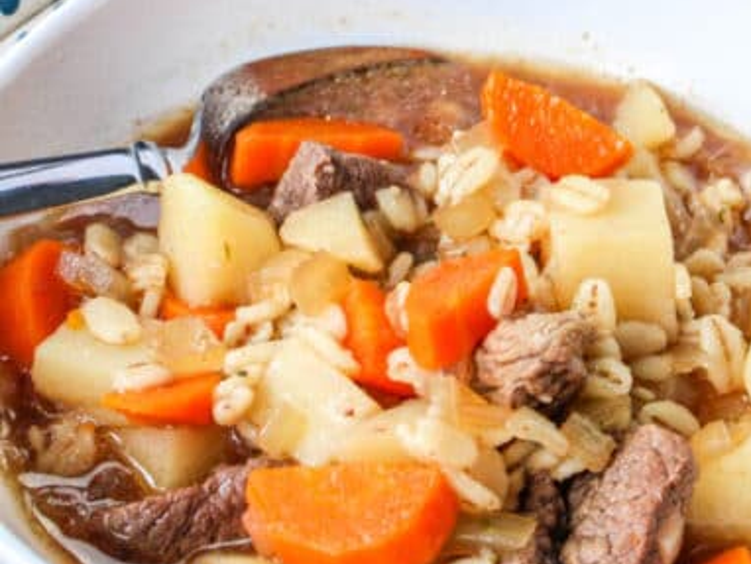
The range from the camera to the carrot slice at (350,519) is 49.2 centimetres.
